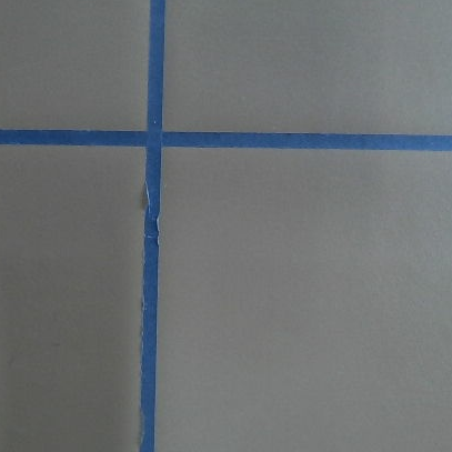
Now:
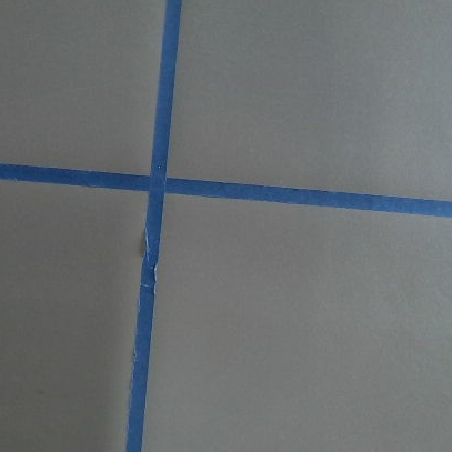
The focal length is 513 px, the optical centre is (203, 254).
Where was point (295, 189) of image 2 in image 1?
[289, 134]
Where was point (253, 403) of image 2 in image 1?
[260, 344]
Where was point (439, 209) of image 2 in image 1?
[432, 143]
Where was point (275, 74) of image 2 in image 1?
[262, 22]
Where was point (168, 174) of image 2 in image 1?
[164, 128]
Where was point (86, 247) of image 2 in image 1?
[90, 203]
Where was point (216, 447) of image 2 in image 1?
[227, 387]
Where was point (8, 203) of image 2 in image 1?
[13, 167]
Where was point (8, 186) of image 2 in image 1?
[12, 150]
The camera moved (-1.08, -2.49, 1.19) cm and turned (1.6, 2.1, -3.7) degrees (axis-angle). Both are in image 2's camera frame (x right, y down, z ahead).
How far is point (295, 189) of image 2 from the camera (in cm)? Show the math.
Same point in image 1: (289, 134)
Lens distortion: small
With the camera's turn undone = (289, 134) rotated by (-1.6, -2.1, 3.7) degrees = (276, 155)
Shift in y = 155 − 189 = -34 px
Pixels from centre = 155 − 254 = -99 px
Depth = (focal length × move down − pixels from centre × move ahead) / shift = (513 × (-2.49) − (-99) × 1.19) / (-34) = (-1277.37 − (-117.81)) / (-34) = -1159.56 / (-34) = 34.1 cm
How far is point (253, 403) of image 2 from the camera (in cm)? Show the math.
Same point in image 1: (260, 344)
Lens distortion: small
With the camera's turn undone = (260, 344) rotated by (-1.6, -2.1, 3.7) degrees = (235, 361)
Shift in y = 361 − 403 = -42 px
Pixels from centre = 361 − 254 = 107 px
Depth = (focal length × move down − pixels from centre × move ahead) / shift = (513 × (-2.49) − 107 × 1.19) / (-42) = (-1277.37 − 127.33) / (-42) = -1404.7 / (-42) = 33.4 cm
